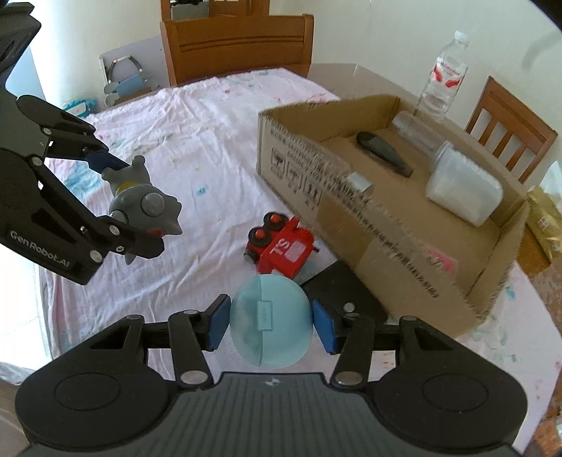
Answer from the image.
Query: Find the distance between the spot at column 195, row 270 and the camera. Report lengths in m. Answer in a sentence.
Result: The distance from the camera to the spot at column 195, row 270 is 0.214 metres.
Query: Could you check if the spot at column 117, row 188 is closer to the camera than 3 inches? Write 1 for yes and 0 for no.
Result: 0
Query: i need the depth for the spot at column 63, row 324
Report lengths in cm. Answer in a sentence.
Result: The distance from the camera to the spot at column 63, row 324 is 16.5 centimetres.
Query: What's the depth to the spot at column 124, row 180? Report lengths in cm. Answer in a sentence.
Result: From where the picture was taken, the spot at column 124, row 180 is about 16.8 centimetres away.
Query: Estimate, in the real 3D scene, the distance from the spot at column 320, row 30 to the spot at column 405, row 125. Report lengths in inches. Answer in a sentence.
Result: The estimated distance from the spot at column 405, row 125 to the spot at column 320, row 30 is 59.7 inches.
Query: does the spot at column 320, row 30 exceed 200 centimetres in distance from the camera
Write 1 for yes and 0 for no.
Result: 0
